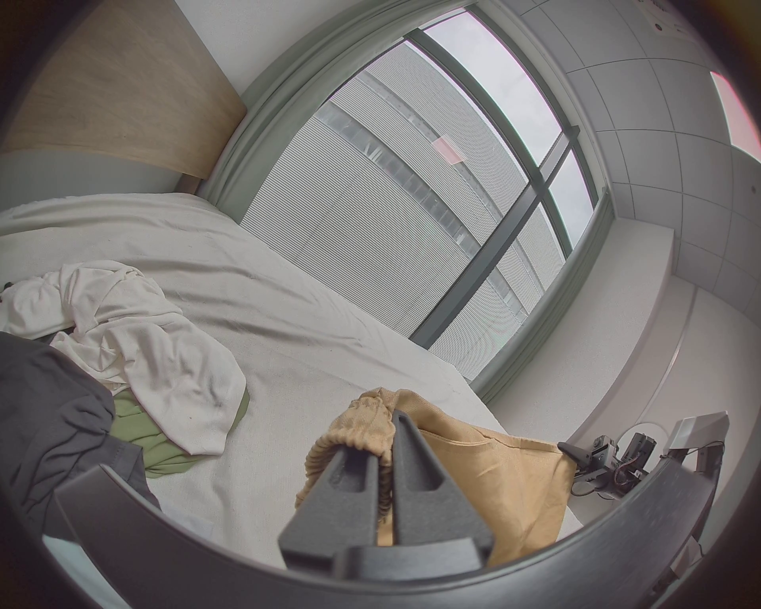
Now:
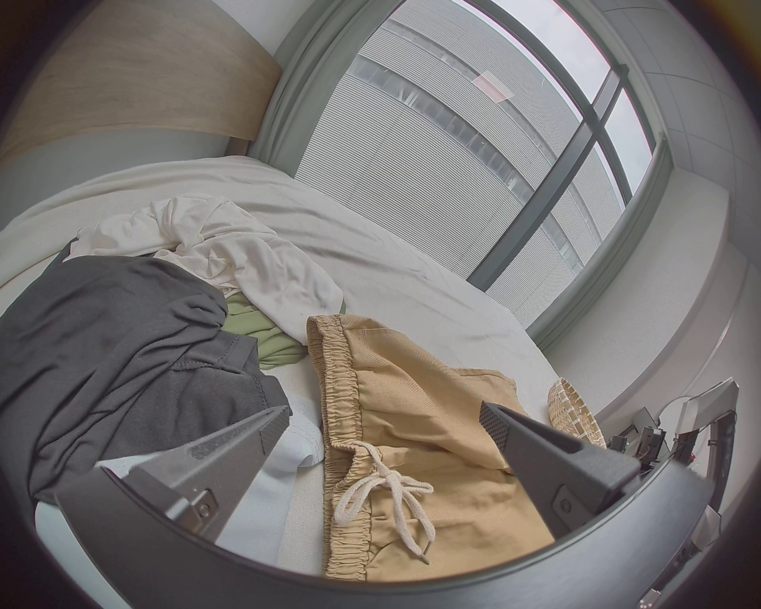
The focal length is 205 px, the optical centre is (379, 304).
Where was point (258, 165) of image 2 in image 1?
[201, 208]
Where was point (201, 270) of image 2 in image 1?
[92, 361]
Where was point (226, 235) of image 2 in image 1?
[119, 320]
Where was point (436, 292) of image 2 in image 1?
[368, 362]
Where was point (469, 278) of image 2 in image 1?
[412, 336]
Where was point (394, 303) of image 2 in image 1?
[312, 387]
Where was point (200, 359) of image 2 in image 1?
moved
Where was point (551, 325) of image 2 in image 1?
[497, 375]
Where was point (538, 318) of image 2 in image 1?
[484, 369]
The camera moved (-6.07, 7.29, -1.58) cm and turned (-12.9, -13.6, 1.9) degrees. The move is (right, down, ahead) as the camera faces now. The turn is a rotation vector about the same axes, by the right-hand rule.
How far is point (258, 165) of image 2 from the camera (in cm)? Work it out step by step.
Same point in image 1: (201, 208)
Lens distortion: too large to triangulate
Depth ≈ 68.8 cm
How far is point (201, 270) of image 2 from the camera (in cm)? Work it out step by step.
Same point in image 1: (92, 361)
Lens distortion: too large to triangulate
Depth ≈ 16.9 cm
